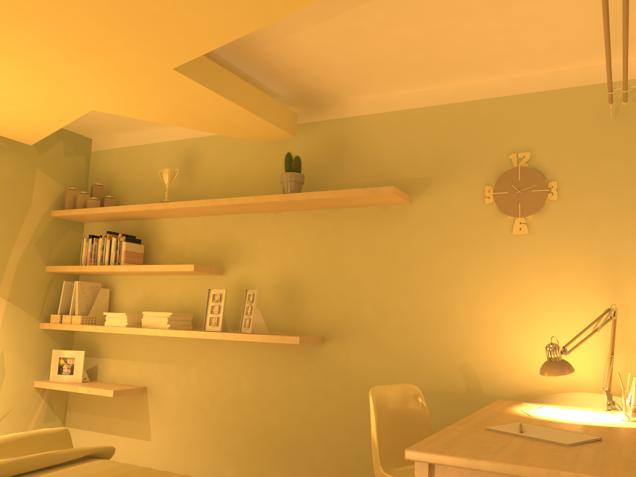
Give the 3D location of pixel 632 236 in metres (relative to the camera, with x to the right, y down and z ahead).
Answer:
(1.49, -0.01, 2.81)

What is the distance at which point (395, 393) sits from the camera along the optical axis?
8.95 feet

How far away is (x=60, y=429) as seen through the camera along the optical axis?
109 inches

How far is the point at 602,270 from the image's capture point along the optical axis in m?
2.85

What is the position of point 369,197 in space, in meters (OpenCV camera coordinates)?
(0.27, -0.22, 3.19)

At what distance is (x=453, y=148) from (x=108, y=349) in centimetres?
277

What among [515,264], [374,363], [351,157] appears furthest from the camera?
[351,157]

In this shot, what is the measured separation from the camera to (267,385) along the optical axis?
11.8 feet

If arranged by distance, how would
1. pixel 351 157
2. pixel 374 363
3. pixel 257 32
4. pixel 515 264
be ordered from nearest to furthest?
1. pixel 257 32
2. pixel 515 264
3. pixel 374 363
4. pixel 351 157

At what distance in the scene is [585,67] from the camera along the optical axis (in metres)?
3.01

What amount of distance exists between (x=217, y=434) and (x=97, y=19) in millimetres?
2544

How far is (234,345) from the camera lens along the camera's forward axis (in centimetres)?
375

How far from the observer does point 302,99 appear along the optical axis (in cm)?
361

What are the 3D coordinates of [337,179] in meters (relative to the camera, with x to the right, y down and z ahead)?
(0.12, -0.36, 3.58)

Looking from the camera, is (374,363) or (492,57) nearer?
(492,57)

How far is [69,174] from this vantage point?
4.41m

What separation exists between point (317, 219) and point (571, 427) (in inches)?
74.8

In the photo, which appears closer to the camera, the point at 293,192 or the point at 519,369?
the point at 519,369

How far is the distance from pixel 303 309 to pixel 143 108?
146 centimetres

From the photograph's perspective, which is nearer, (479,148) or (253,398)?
(479,148)

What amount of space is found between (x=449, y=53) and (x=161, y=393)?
2.79m

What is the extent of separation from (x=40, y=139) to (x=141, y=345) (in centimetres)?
152

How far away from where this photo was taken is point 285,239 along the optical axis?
3.69 metres
